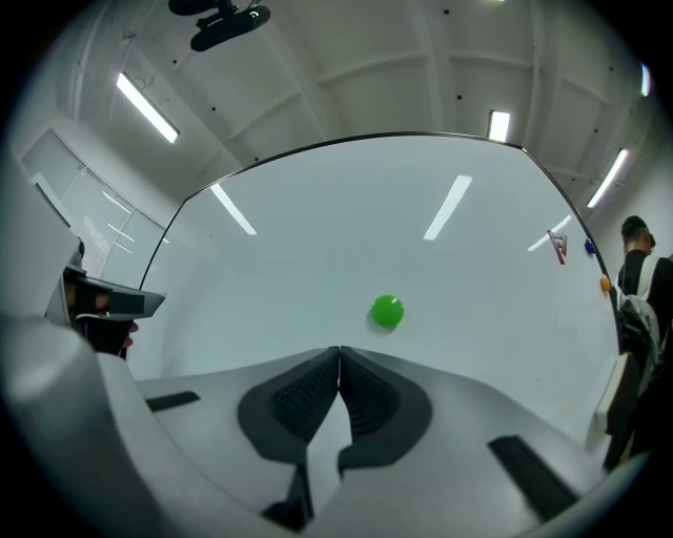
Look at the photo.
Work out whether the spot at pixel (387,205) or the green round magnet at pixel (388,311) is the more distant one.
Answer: spot at pixel (387,205)
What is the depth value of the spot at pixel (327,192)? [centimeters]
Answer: 24.7
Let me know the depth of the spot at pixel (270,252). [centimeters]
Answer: 21.5
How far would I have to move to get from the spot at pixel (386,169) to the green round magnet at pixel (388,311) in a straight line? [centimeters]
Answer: 23.9
